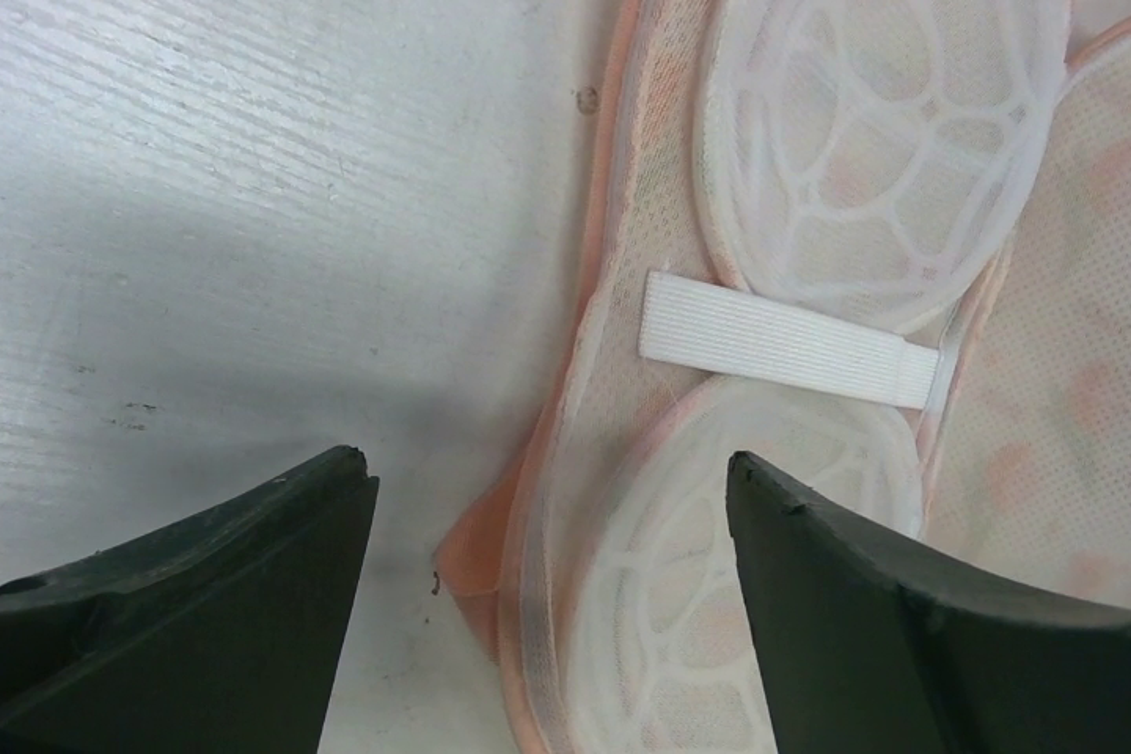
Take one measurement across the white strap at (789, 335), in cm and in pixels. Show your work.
Actual size ~ 2.3 cm
Opposite edges: (777, 383), (796, 308)
Size in the image = sqrt((796 - 777)**2 + (383 - 308)**2) = 77 px
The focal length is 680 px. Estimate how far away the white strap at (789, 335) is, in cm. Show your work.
Distance = focal length * actual size / size in the image = 680 * 2.3 / 77 = 20.3 cm
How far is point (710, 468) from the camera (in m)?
0.217
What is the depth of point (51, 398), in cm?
13.0
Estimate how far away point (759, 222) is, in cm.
20.0
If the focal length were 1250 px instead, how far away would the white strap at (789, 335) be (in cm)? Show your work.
Distance = focal length * actual size / size in the image = 1250 * 2.3 / 77 = 37.3 cm
